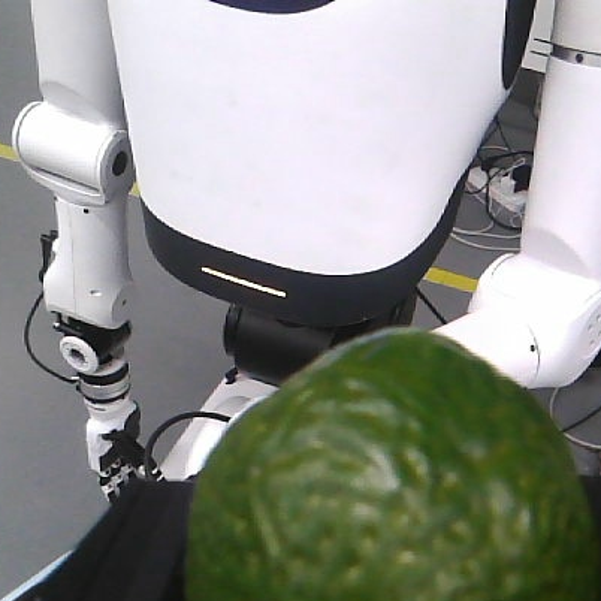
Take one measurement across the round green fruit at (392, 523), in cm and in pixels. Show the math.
Physical span ≈ 4.9 cm
Edge pixels: (190, 523), (592, 523)
Apparent span = 592 - 190 = 402 px
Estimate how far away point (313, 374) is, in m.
0.10
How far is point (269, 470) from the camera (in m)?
0.09
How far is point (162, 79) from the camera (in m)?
0.53
